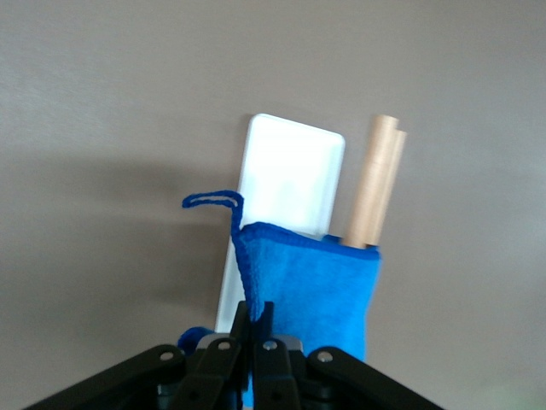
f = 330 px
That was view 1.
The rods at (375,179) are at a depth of 0.216 metres.
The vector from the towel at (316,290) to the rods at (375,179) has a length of 0.095 metres.
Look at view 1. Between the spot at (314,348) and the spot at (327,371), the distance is 0.049 metres.
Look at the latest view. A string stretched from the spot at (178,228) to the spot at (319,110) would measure 0.185 metres.
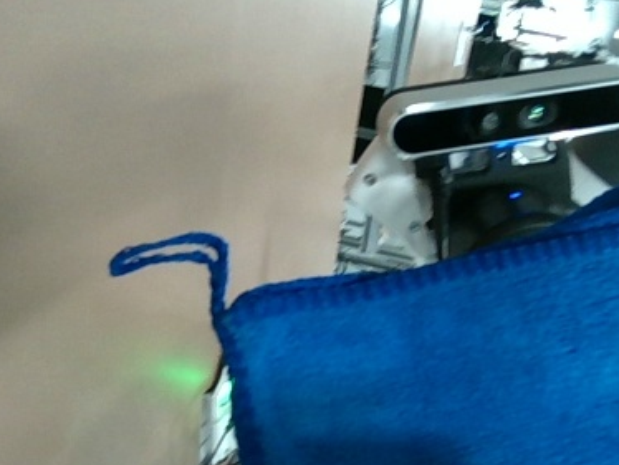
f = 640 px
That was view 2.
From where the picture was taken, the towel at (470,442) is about 0.155 metres away.
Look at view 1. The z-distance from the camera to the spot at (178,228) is 0.297 metres.
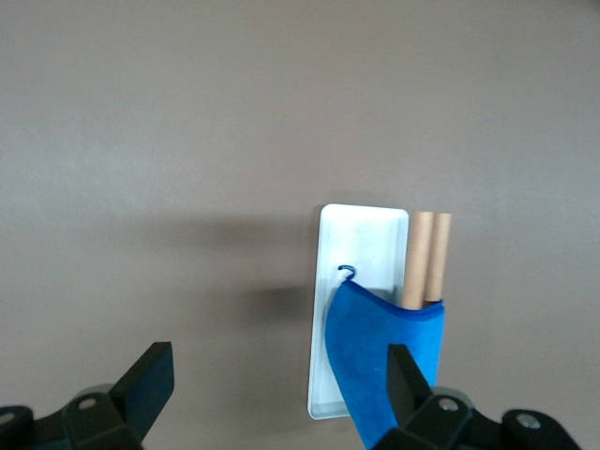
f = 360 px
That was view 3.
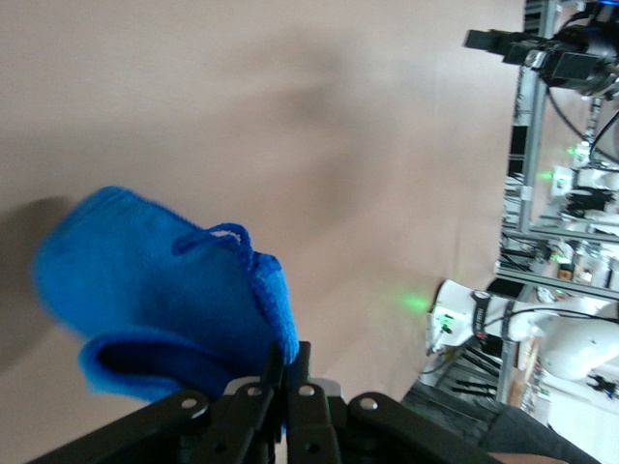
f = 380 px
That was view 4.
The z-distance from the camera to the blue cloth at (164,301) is 0.214 metres.
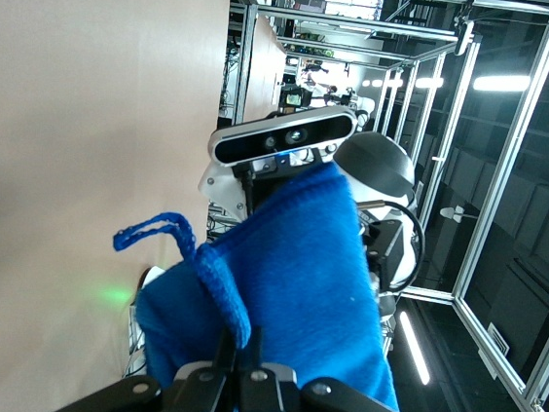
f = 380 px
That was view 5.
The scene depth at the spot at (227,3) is 1.463 metres.
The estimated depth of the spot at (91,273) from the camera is 0.728 metres.
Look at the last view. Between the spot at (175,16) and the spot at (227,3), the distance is 0.586 metres.
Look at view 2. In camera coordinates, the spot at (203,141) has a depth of 0.820 metres.
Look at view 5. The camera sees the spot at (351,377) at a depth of 0.154 metres.
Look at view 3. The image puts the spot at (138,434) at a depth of 0.121 metres.
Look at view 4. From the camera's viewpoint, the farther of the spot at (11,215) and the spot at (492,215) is the spot at (492,215).
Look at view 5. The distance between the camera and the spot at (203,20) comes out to 1.199 metres.
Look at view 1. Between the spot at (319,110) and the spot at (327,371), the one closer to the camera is the spot at (327,371).
